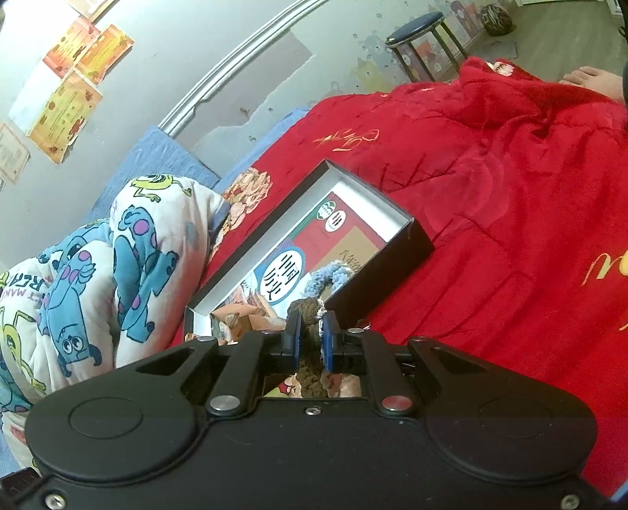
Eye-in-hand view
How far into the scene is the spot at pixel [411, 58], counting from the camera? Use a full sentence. The depth of the spot at pixel [411, 58] is 1.227 m.
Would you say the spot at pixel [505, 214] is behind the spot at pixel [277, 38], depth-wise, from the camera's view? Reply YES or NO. NO
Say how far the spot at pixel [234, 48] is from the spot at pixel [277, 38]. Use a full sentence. The 3D distance between the spot at pixel [234, 48] and the spot at pixel [277, 38] comes to 0.203 m.
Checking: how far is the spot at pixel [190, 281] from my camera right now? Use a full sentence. The spot at pixel [190, 281] is at a depth of 0.545 m.
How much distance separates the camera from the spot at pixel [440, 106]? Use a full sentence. The depth at the spot at pixel [440, 106] is 0.303 m.
